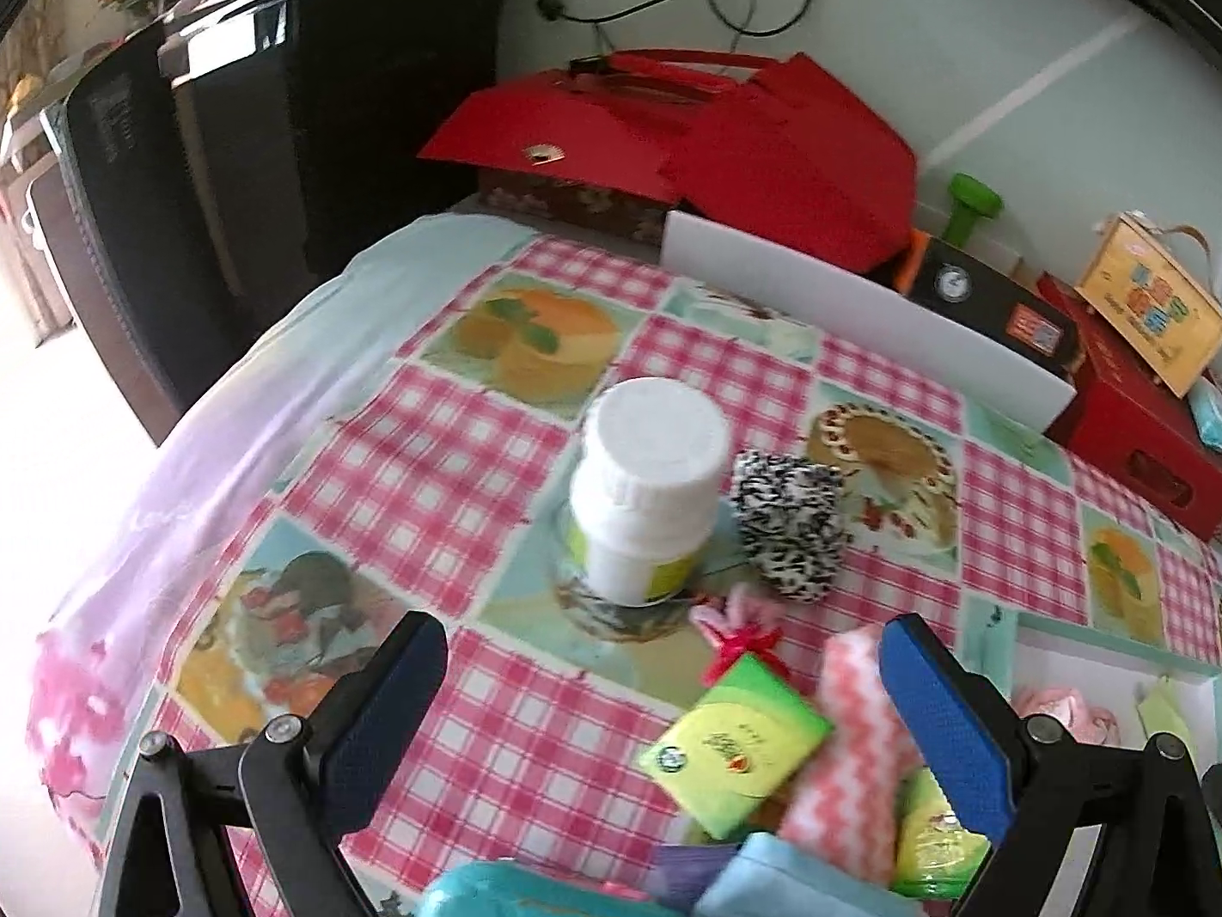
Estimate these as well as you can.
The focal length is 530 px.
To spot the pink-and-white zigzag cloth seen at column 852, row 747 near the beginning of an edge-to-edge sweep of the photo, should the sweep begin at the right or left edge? right
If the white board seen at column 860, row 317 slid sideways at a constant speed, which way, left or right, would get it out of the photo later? left
